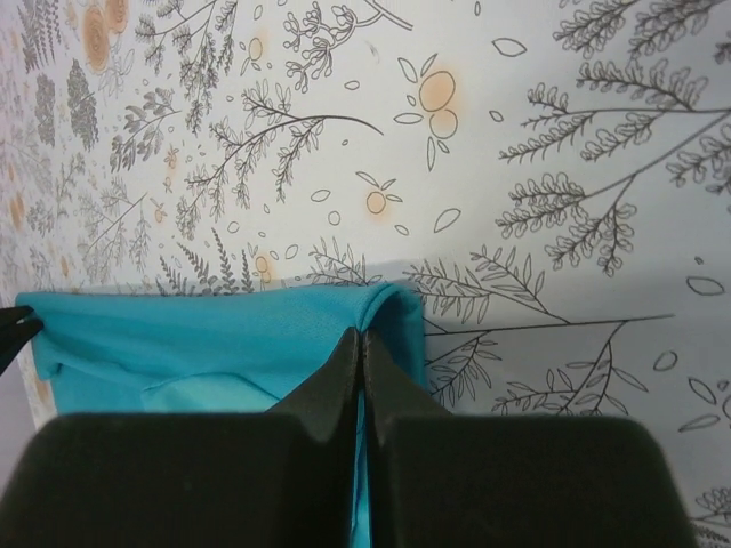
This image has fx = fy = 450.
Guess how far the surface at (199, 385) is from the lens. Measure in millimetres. 278 mm
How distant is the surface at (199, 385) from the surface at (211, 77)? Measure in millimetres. 178 mm
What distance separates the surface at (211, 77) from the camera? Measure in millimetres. 212 mm
